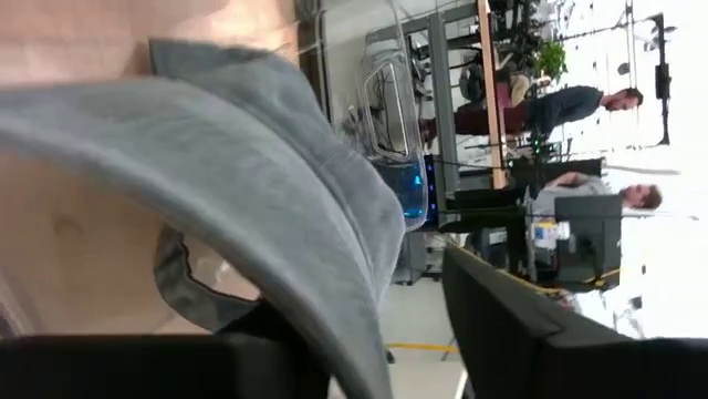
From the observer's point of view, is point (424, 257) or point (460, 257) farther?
point (424, 257)

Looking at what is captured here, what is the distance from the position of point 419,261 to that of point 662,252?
1.75 metres

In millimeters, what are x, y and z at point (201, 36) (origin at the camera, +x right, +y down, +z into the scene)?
(-99, -107, 227)

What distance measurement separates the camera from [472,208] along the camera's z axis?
2.55 metres

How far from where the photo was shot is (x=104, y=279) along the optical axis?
0.17m

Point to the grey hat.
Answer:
[238,178]

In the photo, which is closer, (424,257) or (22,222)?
(22,222)

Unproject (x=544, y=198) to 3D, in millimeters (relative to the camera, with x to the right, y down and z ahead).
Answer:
(1208, -15, 2246)

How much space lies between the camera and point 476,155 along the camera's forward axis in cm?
247.5

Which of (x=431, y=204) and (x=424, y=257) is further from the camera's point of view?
(x=424, y=257)

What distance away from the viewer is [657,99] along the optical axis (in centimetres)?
238.1

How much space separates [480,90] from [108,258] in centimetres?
256.3

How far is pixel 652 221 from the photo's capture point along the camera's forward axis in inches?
99.96

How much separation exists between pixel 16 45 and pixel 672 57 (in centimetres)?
327.6

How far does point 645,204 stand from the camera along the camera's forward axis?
2.53 meters

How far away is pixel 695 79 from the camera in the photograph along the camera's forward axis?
7.574 feet

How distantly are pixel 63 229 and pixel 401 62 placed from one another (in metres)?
2.68

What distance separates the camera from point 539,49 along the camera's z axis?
2.15m
